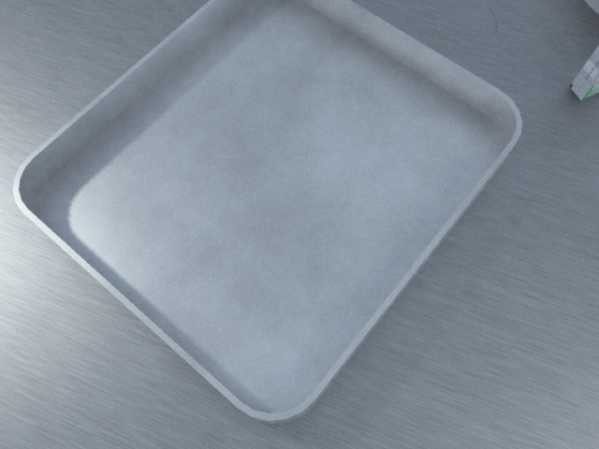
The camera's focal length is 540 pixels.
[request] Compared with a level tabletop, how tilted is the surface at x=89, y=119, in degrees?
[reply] 90 degrees
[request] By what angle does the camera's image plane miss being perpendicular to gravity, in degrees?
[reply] 23 degrees
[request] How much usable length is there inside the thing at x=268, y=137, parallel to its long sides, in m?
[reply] 0.186 m
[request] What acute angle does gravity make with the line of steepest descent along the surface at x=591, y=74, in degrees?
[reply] 0 degrees
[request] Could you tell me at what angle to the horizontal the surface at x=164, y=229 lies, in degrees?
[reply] 0 degrees
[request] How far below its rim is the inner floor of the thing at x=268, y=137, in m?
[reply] 0.018 m
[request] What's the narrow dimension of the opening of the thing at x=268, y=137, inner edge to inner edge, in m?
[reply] 0.167 m
